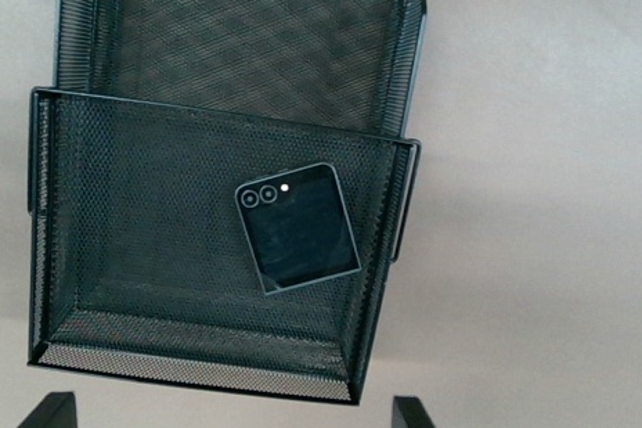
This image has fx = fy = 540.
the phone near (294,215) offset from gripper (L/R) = 2.6 centimeters to the right
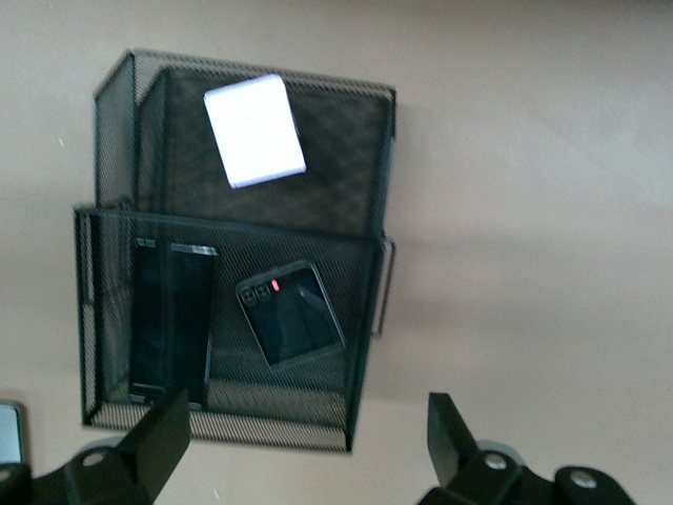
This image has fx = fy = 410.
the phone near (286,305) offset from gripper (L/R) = 3.2 centimeters to the left
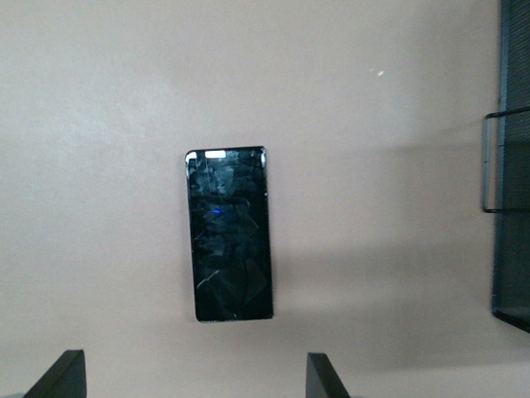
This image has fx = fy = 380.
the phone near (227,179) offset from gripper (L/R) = 1.5 centimeters to the right
